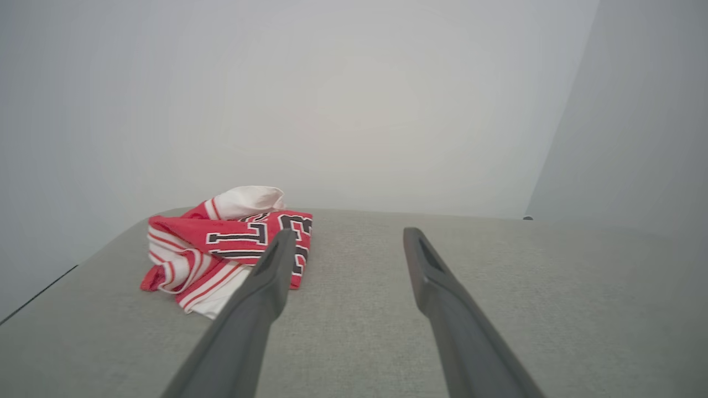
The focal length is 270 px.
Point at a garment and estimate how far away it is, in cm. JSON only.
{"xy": [210, 242], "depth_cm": 29.3}
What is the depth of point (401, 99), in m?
0.650
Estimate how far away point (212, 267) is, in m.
0.302
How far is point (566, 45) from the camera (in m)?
0.616
